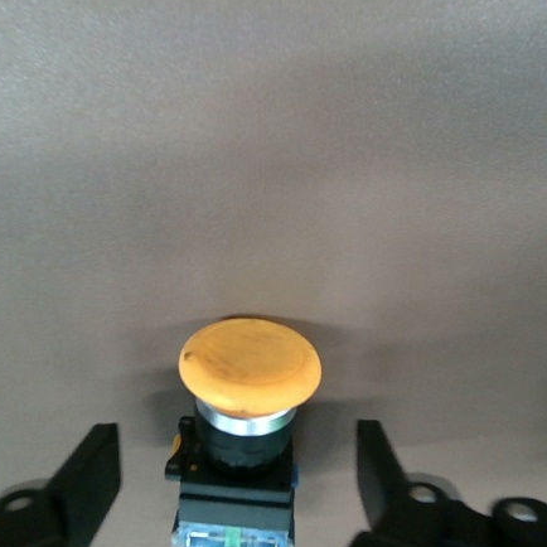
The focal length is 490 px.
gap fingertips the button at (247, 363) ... 5.0 cm
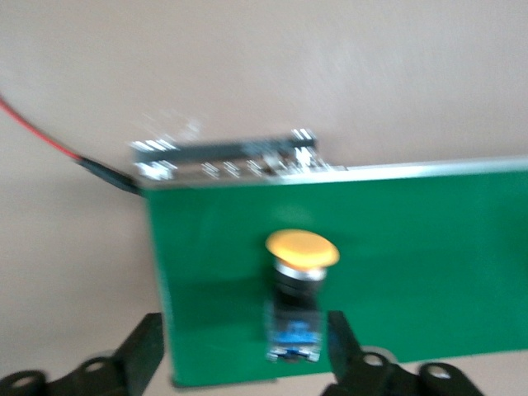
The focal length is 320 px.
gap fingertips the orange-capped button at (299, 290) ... 5.5 cm
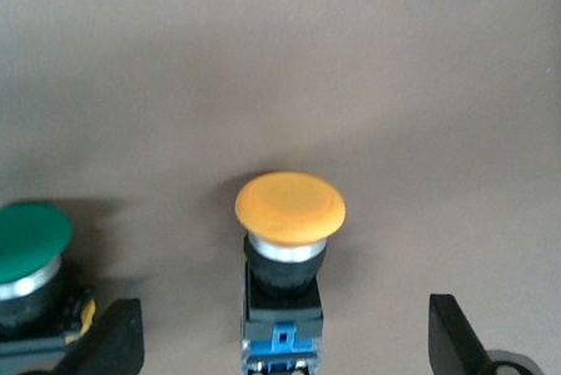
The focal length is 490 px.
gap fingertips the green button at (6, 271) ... 9.3 cm
